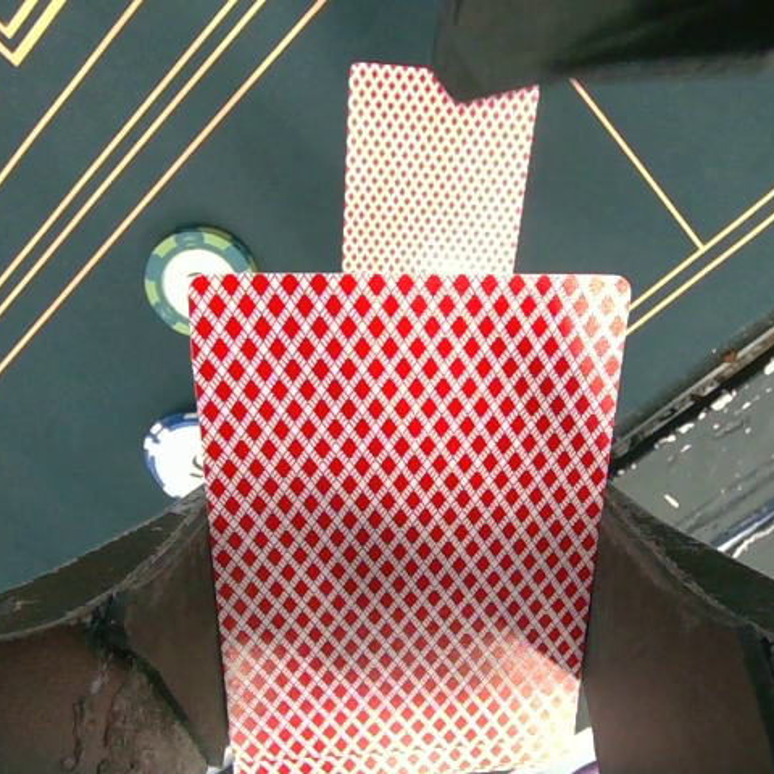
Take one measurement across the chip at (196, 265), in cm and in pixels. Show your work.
Real size ≈ 4.0 cm
Endpoints: (153, 307), (230, 234)
Size in pixels = sqrt((230 - 153)^2 + (307 - 234)^2) = 106 px
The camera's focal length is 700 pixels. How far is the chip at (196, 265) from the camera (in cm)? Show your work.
Distance = focal length * real size / size in pixels = 700 * 4.0 / 106 = 26.4 cm
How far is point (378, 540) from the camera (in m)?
0.110
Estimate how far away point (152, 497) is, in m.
0.300
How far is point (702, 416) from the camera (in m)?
0.291
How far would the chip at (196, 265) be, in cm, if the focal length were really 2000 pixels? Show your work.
Distance = focal length * real size / size in pixels = 2000 * 4.0 / 106 = 75.5 cm
